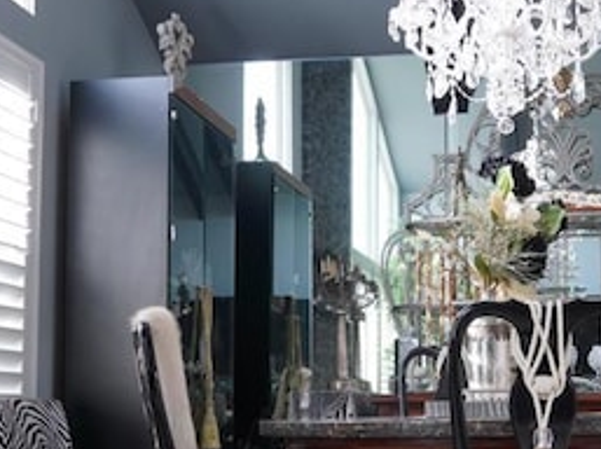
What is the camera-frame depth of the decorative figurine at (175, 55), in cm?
409.4
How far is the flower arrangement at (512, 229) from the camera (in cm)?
283.4
